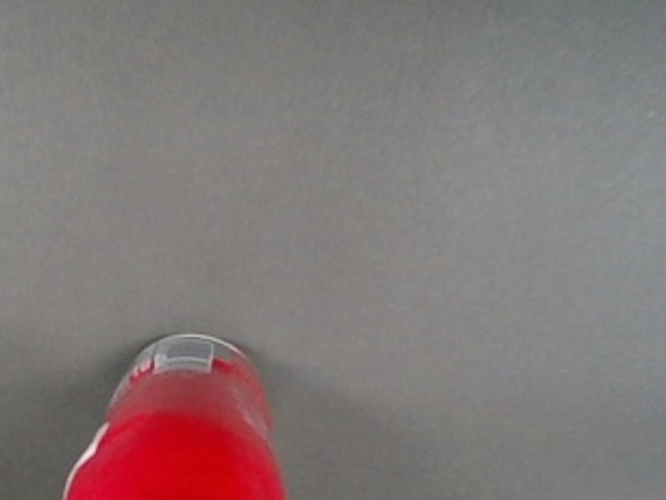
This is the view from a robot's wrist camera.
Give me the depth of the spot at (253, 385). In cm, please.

The distance from the camera to the spot at (253, 385) is 26.6 cm.

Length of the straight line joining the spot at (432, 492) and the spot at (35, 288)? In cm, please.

A string stretched from the spot at (432, 492) to the spot at (35, 288) would measure 15.7 cm.

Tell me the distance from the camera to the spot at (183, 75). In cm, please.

From the look of it, the spot at (183, 75) is 27.8 cm from the camera.

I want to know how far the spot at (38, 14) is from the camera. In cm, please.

The estimated depth of the spot at (38, 14) from the camera is 27.0 cm.

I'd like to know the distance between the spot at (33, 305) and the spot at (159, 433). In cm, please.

The actual distance between the spot at (33, 305) and the spot at (159, 433) is close to 11.7 cm.

